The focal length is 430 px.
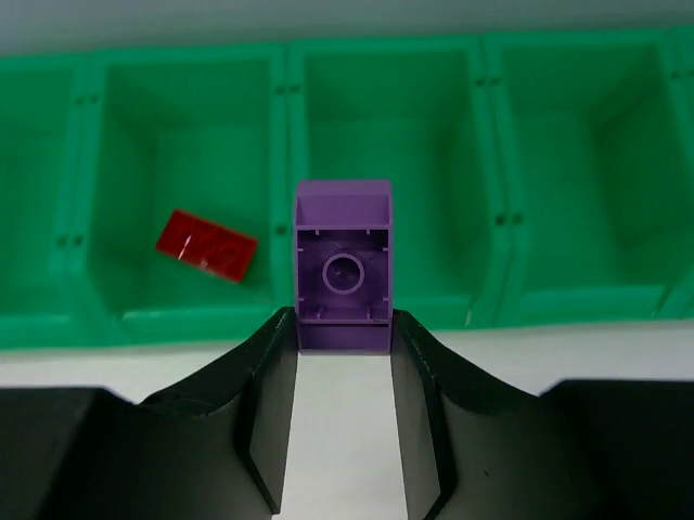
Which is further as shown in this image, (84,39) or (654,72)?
(84,39)

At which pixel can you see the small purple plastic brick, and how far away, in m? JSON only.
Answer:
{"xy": [344, 265], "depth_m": 0.141}

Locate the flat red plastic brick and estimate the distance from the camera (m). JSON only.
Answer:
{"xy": [206, 245], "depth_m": 0.285}

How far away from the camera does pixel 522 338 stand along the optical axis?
11.64 inches

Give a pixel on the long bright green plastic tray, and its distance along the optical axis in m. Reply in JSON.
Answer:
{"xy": [564, 306], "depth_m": 0.262}

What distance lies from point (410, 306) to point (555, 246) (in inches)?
5.13

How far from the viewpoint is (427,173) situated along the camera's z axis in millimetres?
321

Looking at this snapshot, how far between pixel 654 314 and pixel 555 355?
65mm

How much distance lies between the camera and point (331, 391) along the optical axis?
287mm

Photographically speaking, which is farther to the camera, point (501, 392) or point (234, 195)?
point (234, 195)

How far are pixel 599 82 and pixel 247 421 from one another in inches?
13.15

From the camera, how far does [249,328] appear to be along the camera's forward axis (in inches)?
10.37

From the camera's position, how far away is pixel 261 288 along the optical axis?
0.30 metres

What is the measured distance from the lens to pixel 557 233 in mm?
310

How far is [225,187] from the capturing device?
317 mm

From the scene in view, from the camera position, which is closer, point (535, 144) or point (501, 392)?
point (501, 392)

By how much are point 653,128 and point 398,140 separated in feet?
0.54

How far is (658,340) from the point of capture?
295 mm

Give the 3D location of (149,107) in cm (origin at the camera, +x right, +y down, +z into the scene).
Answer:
(-13.6, -10.6, 29.7)

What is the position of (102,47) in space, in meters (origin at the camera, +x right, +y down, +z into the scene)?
(-0.166, -0.145, 0.291)
